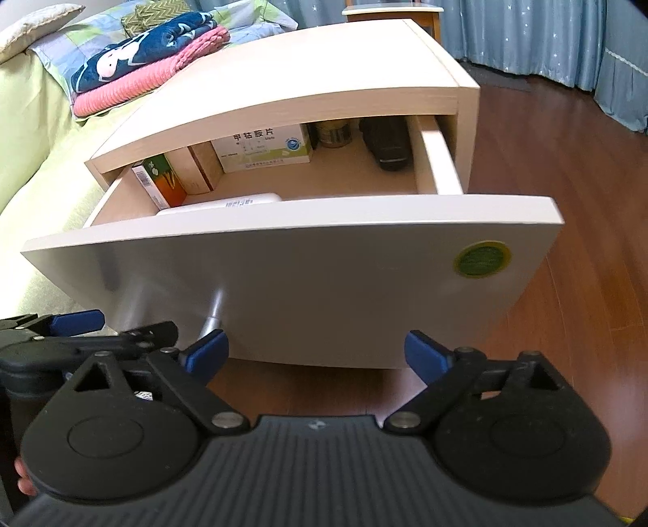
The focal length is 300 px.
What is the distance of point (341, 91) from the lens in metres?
0.186

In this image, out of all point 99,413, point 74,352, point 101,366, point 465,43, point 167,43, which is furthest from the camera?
point 465,43

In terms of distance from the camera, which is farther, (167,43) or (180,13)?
(180,13)

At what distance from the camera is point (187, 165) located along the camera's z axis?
0.329 metres

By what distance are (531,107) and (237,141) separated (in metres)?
1.368

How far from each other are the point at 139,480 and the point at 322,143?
0.374m

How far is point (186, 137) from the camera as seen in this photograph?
229 mm

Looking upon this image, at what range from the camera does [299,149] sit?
0.339 meters

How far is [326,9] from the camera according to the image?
1.146 meters

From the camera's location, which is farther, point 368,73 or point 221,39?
point 221,39

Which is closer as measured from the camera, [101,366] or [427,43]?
[101,366]

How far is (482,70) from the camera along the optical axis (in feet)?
4.230

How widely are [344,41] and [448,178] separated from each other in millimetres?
244

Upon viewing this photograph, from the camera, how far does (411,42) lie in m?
0.255

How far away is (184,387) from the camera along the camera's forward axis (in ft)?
0.218

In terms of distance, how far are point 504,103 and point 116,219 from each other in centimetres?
146.2

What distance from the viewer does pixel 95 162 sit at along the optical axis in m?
0.259

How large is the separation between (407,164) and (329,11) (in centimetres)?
141.5

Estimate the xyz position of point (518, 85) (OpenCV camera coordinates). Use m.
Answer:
(1.051, -0.886, 1.143)

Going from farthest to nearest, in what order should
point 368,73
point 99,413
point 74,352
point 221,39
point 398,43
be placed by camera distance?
1. point 221,39
2. point 398,43
3. point 368,73
4. point 74,352
5. point 99,413

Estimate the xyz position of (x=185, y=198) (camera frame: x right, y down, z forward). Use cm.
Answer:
(-17.0, -7.3, 36.3)

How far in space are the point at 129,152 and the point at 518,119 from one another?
1.313m

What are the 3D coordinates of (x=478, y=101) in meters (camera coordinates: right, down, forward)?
(0.110, -0.105, 0.168)
